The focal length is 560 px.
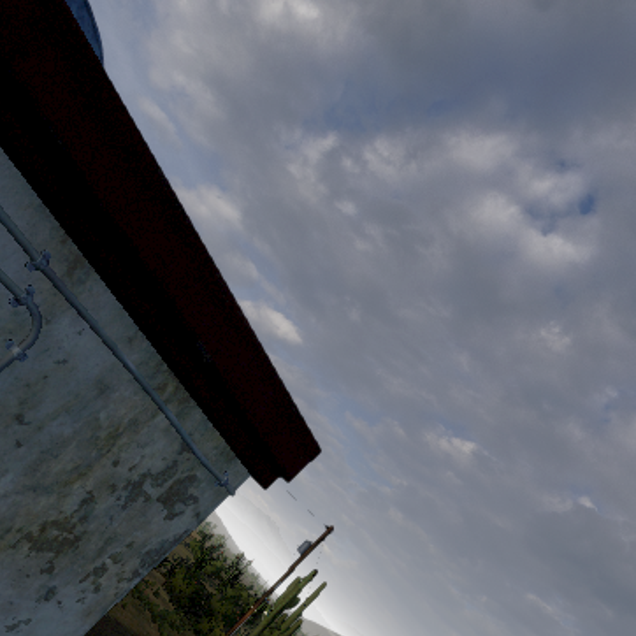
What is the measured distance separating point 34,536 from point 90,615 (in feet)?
1.43

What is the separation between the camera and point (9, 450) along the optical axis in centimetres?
140

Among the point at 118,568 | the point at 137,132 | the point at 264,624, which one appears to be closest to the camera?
the point at 137,132

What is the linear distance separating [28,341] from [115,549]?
2.64ft

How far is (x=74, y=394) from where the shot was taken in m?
1.48

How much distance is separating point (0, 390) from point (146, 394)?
0.41 m

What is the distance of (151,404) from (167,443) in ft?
0.54

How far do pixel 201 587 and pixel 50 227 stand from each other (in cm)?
2745

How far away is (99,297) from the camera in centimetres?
144

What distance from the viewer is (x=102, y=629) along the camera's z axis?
556 inches

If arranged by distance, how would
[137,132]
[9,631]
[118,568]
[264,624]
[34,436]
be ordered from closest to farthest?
[137,132]
[34,436]
[9,631]
[118,568]
[264,624]

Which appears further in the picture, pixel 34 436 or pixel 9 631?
pixel 9 631

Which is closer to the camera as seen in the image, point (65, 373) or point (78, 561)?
point (65, 373)

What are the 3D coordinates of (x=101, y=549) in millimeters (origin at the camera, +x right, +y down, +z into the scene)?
(-708, 748, 1693)

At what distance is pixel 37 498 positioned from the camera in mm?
1496

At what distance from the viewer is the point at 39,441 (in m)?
1.45

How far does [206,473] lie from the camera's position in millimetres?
1886

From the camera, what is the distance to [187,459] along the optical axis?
1810 millimetres

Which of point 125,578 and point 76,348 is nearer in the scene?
point 76,348

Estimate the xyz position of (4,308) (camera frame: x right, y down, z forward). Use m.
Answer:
(-0.76, -0.02, 1.30)

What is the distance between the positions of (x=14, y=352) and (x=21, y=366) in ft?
0.21

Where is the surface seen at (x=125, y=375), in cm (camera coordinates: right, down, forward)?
(-56, 17, 156)

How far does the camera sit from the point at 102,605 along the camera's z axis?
69.7 inches
